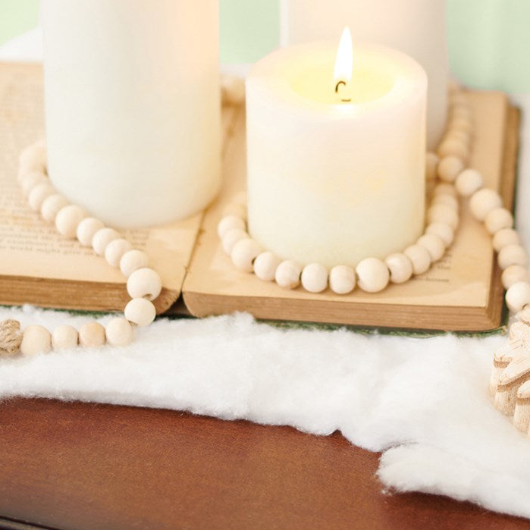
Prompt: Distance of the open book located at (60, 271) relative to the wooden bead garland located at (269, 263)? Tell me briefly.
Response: ~9.0cm

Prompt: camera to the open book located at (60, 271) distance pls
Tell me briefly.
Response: Approximately 82.2cm.

